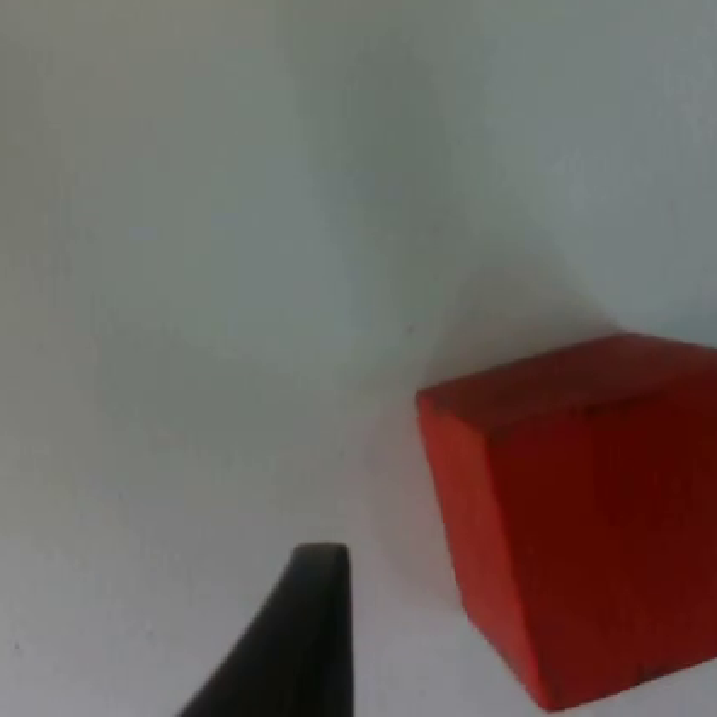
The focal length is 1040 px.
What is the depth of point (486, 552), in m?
0.186
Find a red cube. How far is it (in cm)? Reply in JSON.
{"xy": [607, 511], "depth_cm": 17.3}
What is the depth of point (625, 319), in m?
0.224
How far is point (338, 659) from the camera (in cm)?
9.7
